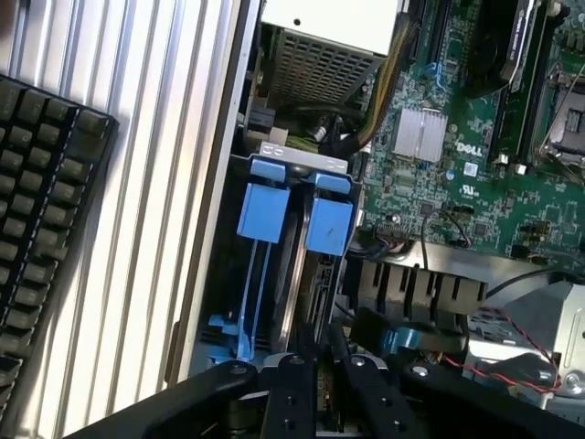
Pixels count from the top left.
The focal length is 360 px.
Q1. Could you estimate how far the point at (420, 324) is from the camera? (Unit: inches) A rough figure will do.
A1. About 10 in

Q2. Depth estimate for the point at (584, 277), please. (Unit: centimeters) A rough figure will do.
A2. About 36 cm

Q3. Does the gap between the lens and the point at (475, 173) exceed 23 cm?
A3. Yes

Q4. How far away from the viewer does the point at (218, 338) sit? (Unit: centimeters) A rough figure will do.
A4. About 21 cm

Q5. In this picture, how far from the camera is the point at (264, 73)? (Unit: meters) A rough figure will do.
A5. About 0.20 m

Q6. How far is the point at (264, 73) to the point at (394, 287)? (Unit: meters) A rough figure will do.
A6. About 0.17 m

